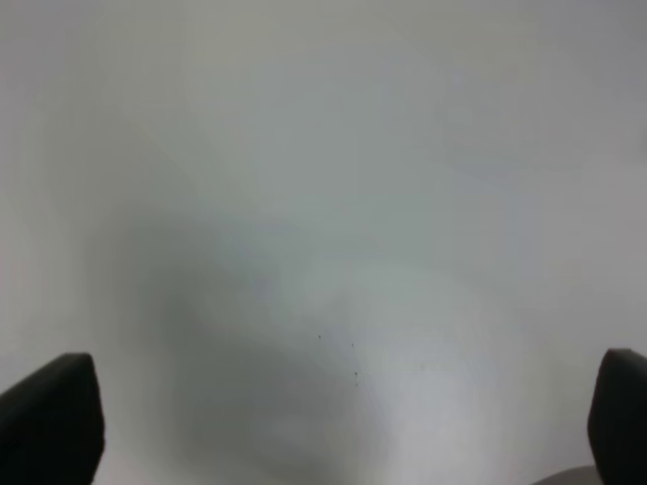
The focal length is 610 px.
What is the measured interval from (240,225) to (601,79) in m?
0.15

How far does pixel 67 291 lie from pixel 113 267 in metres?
0.03

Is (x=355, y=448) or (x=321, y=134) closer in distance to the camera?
(x=321, y=134)

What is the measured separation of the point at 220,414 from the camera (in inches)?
12.00

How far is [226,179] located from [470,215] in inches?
3.90

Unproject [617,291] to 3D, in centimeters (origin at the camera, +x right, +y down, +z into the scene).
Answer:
(12.8, 2.3, 26.9)

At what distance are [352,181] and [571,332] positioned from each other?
126mm

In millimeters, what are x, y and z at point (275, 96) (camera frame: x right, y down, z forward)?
(-17, -52, 225)

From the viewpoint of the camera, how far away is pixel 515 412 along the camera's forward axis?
304mm

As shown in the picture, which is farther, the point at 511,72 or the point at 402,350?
the point at 402,350

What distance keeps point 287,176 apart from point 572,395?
0.582 feet

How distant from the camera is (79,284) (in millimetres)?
271

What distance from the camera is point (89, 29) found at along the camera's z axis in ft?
0.70

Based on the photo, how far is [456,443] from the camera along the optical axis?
30.4cm

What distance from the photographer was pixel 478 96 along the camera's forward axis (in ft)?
0.73

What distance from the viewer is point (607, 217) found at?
0.25 meters

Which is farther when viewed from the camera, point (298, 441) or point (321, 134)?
point (298, 441)

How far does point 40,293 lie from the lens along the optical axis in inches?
10.78

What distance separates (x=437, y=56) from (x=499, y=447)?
0.631 feet

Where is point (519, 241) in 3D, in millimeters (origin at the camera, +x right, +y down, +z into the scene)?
(82, 1, 256)

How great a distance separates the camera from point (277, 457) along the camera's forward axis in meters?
0.31
